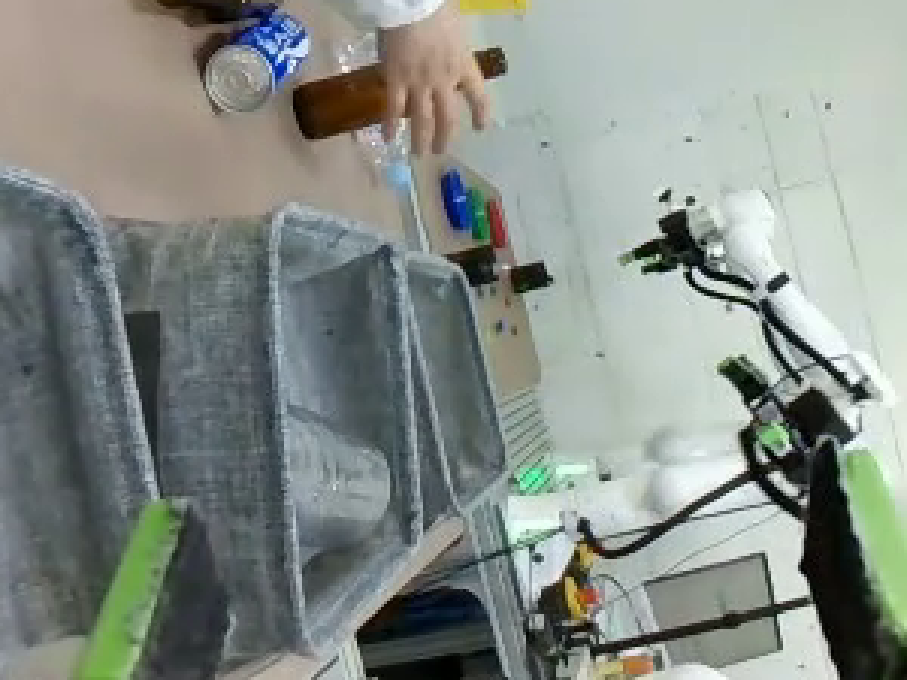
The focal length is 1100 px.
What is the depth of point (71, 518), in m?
0.430
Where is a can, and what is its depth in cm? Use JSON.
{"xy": [267, 52], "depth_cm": 77.3}
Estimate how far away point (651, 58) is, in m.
4.055
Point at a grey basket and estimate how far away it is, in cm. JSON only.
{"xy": [273, 318], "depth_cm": 48.7}
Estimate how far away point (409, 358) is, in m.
0.764
